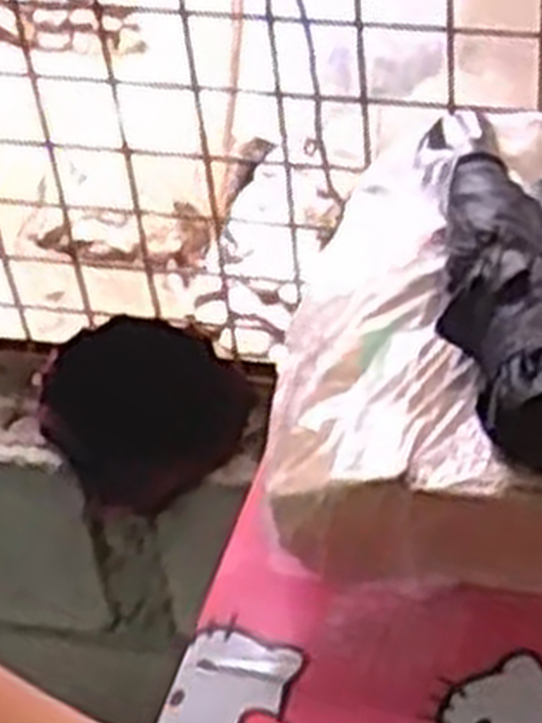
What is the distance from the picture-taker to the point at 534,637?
647mm

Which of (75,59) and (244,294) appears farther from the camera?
(244,294)

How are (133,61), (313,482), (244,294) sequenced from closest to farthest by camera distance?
(313,482) < (133,61) < (244,294)

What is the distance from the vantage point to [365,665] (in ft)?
2.127

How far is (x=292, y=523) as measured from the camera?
0.654 meters

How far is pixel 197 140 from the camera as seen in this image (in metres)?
0.871

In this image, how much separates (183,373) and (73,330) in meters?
0.092

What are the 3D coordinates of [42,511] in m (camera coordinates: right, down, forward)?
(-0.168, 0.109, 1.038)

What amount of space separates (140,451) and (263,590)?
376 mm

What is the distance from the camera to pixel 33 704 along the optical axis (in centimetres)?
38.6

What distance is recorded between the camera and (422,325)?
70.9 cm

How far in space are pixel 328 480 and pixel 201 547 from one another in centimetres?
41.2

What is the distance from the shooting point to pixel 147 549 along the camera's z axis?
1.055 metres

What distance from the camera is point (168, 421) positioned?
40.39 inches

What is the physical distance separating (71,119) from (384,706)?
17.79 inches

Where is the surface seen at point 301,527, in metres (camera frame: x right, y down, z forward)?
(0.015, 0.078, 0.654)

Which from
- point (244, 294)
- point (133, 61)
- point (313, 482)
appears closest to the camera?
point (313, 482)

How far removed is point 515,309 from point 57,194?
405 millimetres

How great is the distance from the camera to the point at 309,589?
2.204ft

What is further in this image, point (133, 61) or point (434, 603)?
point (133, 61)

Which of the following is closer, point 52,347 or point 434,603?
point 434,603

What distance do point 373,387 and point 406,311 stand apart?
0.049 metres

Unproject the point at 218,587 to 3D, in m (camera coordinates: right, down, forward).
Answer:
(-0.025, 0.110, 0.684)
